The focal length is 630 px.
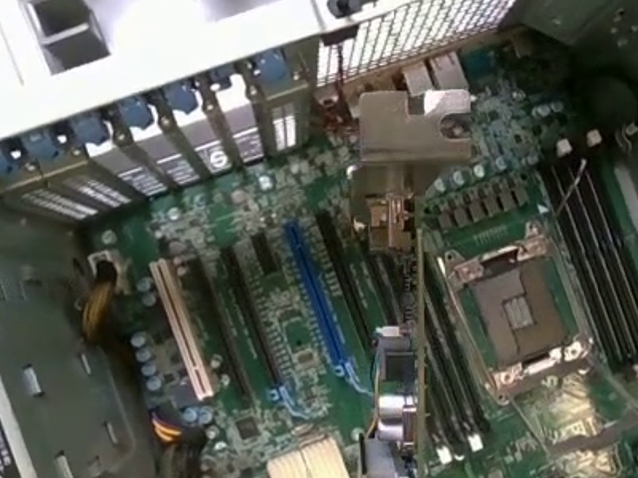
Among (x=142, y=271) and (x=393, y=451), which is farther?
(x=142, y=271)

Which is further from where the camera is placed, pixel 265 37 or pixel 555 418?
pixel 555 418

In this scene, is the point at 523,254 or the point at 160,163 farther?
the point at 523,254

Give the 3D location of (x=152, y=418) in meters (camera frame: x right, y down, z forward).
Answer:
(-0.093, 0.101, 0.349)

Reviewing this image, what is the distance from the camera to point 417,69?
0.37 m

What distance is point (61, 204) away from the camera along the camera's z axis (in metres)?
0.33

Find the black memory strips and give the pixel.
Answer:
(445, 372)

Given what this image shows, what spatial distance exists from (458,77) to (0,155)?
0.25 m

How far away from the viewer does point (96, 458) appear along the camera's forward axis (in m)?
0.29

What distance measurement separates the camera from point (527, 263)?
39.1 cm

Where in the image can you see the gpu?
(394,372)

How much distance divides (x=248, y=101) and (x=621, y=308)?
0.884ft

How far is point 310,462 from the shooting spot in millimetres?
370

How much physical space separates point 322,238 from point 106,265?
0.414 ft

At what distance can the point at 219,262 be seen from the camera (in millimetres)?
388

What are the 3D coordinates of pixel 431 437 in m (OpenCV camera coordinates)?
(0.069, 0.122, 0.376)

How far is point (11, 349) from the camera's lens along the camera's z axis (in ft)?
0.83

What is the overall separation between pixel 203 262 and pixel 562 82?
0.26 meters

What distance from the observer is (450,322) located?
0.38 meters
